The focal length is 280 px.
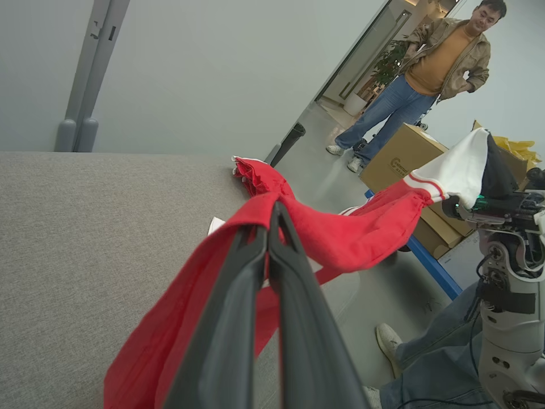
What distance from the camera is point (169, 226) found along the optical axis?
1.458 feet

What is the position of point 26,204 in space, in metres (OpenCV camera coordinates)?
(-0.311, 0.000, 0.324)

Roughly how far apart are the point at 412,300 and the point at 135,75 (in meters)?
1.872

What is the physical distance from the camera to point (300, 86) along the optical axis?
4.026ft

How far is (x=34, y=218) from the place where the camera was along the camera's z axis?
0.317 metres

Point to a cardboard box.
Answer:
[399, 156]

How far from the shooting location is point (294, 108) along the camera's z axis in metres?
1.331

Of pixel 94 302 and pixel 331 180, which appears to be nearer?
pixel 94 302

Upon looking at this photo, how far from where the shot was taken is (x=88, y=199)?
387 millimetres

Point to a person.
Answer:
[434, 69]

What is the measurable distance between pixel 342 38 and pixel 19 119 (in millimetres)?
1188

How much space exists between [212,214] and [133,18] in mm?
501

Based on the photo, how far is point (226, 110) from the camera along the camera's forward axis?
3.396 feet

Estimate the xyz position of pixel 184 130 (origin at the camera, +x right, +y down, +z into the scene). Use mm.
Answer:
(-313, -264, 957)

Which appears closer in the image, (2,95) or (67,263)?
(67,263)

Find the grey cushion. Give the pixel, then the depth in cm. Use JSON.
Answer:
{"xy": [36, 239], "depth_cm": 30.2}

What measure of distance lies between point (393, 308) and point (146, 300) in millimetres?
1510

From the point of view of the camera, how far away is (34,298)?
0.264 metres

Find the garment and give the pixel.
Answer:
[343, 239]

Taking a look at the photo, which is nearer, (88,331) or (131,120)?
(88,331)

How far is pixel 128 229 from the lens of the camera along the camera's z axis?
0.390 meters
